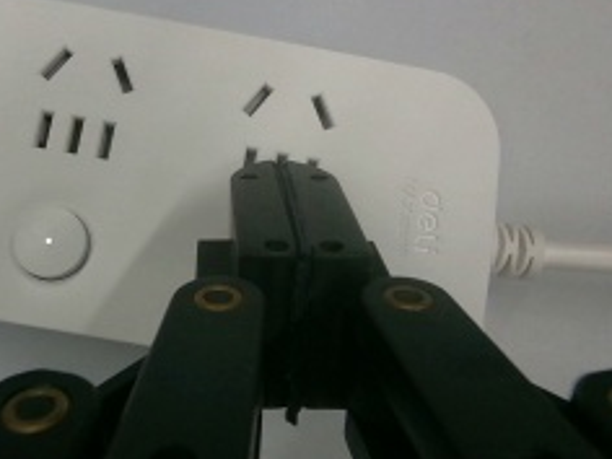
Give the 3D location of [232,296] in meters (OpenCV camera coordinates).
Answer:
(-0.010, 0.009, 0.078)

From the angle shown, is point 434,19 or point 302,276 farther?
point 434,19

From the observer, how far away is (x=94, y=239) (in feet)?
0.354

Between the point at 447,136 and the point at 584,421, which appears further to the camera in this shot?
the point at 447,136

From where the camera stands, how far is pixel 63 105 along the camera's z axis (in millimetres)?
111

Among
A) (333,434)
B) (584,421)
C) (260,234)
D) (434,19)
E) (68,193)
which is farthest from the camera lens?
(434,19)

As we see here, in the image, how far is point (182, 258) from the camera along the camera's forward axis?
0.110 meters

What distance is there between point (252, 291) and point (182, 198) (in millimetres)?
41

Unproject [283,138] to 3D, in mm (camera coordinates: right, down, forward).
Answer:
(-5, -19, 118)

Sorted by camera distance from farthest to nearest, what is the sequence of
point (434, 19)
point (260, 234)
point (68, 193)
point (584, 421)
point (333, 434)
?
point (434, 19) → point (333, 434) → point (68, 193) → point (260, 234) → point (584, 421)

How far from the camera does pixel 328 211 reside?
92 millimetres

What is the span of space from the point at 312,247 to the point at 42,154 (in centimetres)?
6.2

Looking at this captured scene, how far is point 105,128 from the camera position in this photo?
0.370 ft

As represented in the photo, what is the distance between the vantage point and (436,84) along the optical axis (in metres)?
0.126

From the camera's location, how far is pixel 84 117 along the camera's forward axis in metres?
0.111

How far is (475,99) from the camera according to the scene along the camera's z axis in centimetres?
12.7

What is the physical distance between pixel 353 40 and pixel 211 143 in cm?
6.4

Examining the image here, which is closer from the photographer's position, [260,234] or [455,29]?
[260,234]

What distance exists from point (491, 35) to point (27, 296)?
0.140 metres

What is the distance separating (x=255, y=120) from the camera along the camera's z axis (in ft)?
0.387

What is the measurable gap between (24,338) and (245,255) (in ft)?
0.267

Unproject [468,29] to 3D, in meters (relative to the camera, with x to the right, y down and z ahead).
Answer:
(0.045, -0.056, 0.165)
